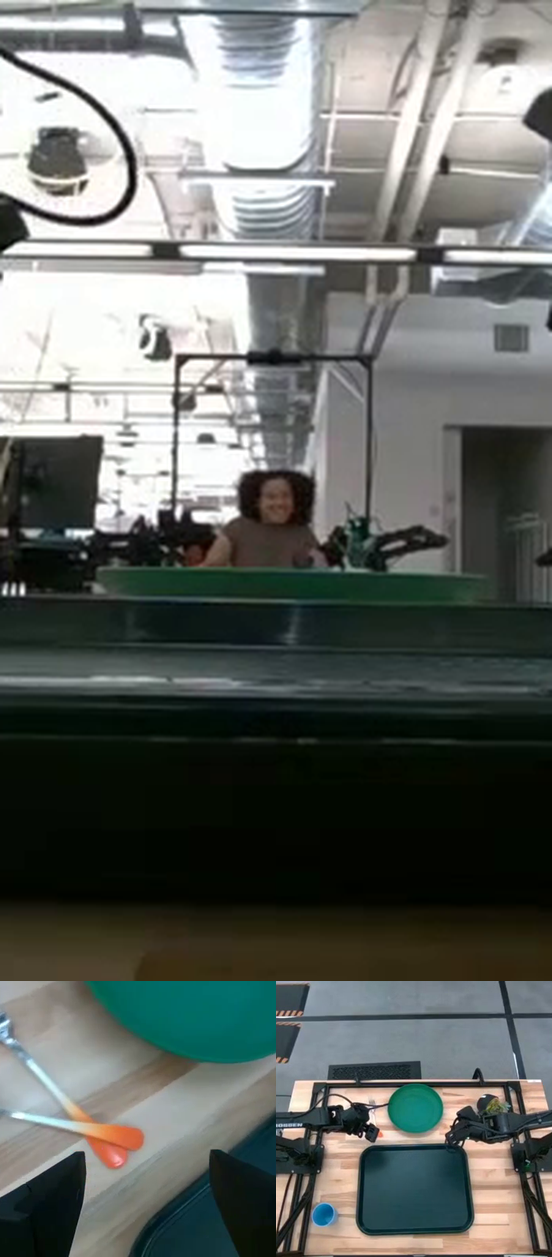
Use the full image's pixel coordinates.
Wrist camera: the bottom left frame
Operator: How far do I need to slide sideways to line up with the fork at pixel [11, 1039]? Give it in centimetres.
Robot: Roughly 10.8 centimetres to the left for the fork at pixel [11, 1039].
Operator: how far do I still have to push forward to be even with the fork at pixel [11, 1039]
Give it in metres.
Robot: Estimated 0.135 metres.
